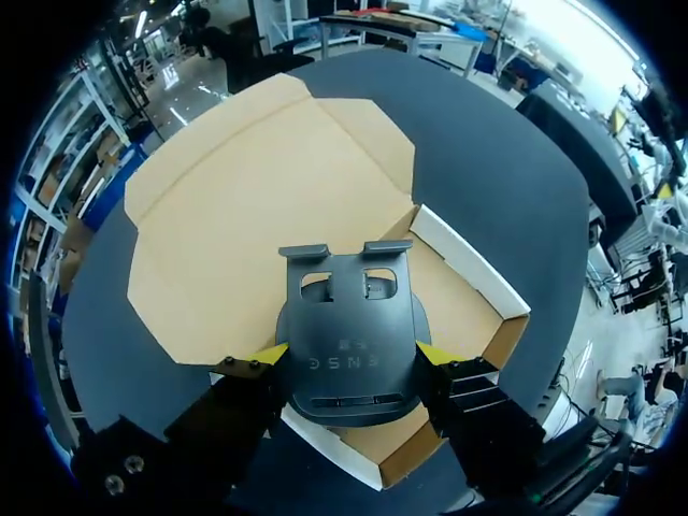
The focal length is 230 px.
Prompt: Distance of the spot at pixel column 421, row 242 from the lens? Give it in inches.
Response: Close to 8.7 inches.

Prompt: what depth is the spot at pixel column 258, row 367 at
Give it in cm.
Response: 8.0 centimeters from the camera.

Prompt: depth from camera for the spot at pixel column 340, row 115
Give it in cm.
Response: 16.9 centimeters or so.

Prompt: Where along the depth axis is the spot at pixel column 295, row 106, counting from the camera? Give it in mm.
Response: Looks like 160 millimeters.

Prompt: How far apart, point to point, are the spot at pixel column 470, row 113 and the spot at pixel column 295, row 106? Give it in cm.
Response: Around 34.9 centimeters, point to point.

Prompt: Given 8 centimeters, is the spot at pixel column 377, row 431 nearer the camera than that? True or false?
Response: False.

